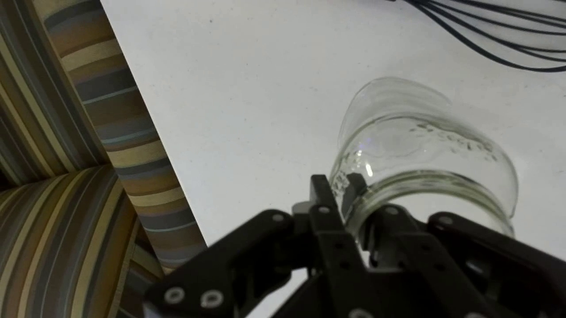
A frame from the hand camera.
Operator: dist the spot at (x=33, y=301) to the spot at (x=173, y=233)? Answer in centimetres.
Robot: 27.6 centimetres
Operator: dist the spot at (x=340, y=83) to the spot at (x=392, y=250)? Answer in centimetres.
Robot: 20.1 centimetres
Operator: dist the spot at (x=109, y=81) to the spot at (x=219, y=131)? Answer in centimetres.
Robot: 17.7 centimetres
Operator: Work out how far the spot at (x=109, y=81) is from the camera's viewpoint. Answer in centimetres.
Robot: 40.1 centimetres
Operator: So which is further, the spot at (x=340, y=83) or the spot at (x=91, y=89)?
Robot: The spot at (x=91, y=89)
